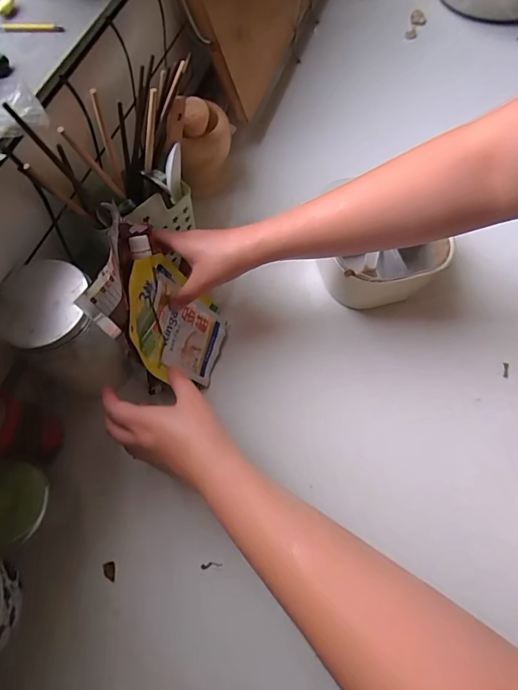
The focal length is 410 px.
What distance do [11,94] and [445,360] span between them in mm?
532

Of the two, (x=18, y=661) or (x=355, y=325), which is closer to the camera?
(x=18, y=661)

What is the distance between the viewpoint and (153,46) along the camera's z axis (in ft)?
1.573

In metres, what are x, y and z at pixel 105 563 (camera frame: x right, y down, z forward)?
(-0.159, 0.219, 0.443)

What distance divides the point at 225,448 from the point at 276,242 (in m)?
0.197

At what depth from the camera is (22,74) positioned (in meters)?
0.330

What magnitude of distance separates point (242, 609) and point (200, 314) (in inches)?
12.04

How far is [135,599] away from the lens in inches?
17.28

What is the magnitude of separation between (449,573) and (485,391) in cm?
19.9

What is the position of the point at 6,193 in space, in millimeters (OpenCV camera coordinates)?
(-224, -136, 338)

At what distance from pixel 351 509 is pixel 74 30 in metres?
0.558

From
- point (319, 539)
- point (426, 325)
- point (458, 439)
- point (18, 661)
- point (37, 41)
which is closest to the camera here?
point (319, 539)

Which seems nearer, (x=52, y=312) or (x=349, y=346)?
(x=52, y=312)

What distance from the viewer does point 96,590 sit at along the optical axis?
437 mm

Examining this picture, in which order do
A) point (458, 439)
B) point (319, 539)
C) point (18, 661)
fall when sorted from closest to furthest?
point (319, 539) < point (18, 661) < point (458, 439)

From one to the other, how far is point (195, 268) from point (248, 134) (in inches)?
12.63

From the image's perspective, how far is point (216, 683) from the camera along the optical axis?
1.394ft

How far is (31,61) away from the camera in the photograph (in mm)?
330

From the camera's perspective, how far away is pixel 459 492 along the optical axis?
1.605ft

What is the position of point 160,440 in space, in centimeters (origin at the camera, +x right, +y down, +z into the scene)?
(-8.6, 7.8, 36.1)

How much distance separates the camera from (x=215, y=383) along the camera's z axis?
510 mm

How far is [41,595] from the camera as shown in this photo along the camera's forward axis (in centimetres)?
42.1

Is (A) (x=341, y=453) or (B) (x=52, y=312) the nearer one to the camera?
(B) (x=52, y=312)
